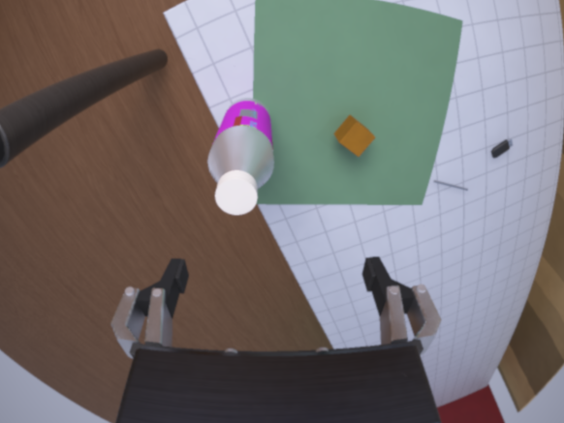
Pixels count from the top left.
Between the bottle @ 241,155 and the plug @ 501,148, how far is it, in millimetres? 420 millimetres
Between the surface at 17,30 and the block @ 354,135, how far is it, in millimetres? 1636 millimetres
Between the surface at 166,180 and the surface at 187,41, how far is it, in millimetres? 1199 millimetres
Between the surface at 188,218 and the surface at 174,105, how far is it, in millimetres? 590 millimetres
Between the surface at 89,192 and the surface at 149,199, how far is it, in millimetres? 356 millimetres
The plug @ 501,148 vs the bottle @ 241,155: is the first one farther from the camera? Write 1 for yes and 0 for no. 1
